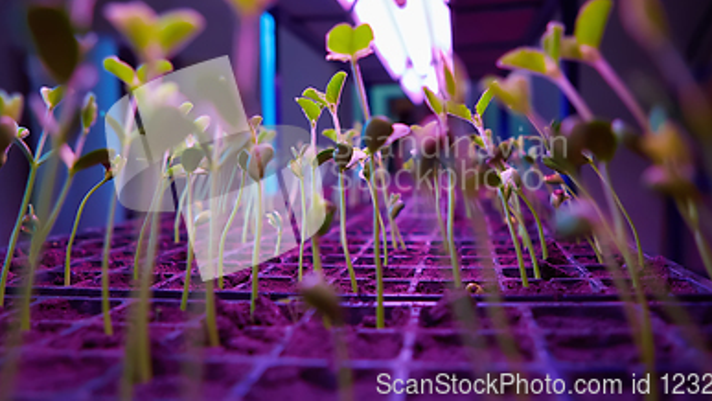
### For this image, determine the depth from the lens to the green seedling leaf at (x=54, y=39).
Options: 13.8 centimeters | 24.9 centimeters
13.8 centimeters

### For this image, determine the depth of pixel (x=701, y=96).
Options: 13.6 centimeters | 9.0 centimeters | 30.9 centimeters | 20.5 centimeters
13.6 centimeters

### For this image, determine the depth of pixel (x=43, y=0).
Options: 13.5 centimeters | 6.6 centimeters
13.5 centimeters

